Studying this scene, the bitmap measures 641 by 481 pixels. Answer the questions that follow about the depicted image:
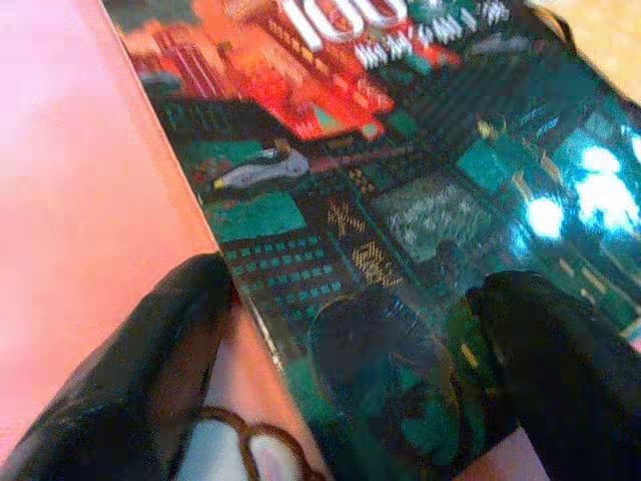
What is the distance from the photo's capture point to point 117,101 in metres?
0.132

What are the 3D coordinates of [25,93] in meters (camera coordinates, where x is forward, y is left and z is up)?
(0.128, 0.095, 0.047)

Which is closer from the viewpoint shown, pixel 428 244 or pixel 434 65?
pixel 428 244

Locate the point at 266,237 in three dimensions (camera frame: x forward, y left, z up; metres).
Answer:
(0.100, 0.014, 0.001)

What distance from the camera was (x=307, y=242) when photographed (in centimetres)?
10.2

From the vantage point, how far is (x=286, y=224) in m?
0.103

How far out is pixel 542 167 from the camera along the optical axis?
12.0cm

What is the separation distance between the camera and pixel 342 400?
0.269 ft

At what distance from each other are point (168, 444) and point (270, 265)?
4.2 centimetres

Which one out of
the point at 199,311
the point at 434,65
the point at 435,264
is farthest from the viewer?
the point at 434,65

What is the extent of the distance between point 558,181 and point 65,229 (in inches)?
5.49

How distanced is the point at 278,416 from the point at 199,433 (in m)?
0.017

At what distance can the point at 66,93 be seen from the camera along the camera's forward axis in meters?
0.131

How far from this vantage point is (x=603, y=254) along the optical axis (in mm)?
111

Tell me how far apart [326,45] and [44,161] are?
3.65 inches

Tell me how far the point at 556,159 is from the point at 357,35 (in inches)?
2.98

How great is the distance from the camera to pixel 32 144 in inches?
4.72

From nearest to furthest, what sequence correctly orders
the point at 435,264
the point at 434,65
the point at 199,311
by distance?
the point at 199,311, the point at 435,264, the point at 434,65

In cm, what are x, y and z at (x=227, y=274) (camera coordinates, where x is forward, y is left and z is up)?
(9.7, 2.3, -0.8)

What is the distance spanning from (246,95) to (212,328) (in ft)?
0.224

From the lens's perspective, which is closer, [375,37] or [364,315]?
[364,315]

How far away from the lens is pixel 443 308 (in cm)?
9.7

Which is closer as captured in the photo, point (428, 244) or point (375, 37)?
point (428, 244)
